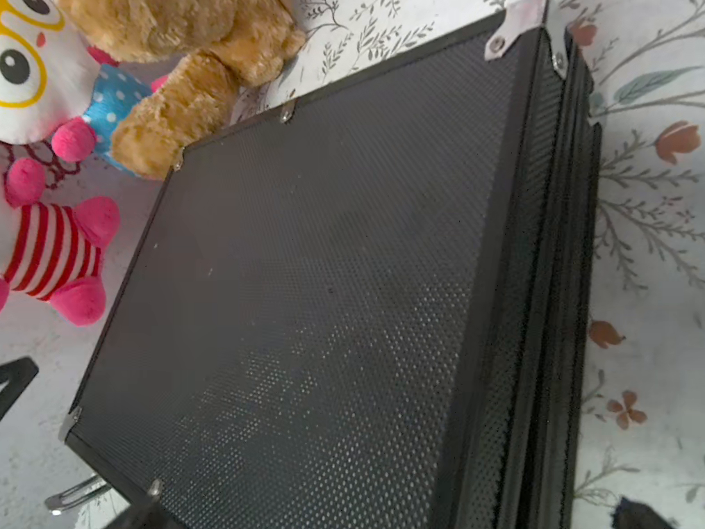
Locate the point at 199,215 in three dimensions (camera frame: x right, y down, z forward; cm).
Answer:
(-9.5, -2.9, 30.4)

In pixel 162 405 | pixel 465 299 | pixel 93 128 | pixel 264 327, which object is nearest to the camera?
pixel 465 299

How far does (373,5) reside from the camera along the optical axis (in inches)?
13.82

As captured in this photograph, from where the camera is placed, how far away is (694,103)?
16.9cm

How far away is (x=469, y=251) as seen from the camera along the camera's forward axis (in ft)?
0.472

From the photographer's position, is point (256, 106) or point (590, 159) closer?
point (590, 159)

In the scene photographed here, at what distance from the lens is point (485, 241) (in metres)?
0.141

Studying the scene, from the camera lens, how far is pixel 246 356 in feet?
0.680

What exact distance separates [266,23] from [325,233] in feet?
0.811

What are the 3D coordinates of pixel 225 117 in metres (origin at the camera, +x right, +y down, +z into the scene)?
(-0.102, -0.112, 0.391)

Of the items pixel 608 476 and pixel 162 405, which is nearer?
pixel 608 476

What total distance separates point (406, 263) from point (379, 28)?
0.236m

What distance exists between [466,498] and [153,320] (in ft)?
0.745

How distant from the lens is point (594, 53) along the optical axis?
207 mm

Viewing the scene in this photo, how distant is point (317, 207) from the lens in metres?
0.213

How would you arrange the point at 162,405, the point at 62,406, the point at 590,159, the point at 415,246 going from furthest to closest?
1. the point at 62,406
2. the point at 162,405
3. the point at 590,159
4. the point at 415,246

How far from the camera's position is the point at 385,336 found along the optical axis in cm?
15.5

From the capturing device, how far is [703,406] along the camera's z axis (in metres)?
0.142

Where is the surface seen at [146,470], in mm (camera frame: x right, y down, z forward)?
(-97, 91, 229)

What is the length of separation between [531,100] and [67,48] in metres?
0.406

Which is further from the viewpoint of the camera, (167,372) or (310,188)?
(167,372)

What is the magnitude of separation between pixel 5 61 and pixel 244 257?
27.9 cm

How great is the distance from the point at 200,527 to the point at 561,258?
165 mm
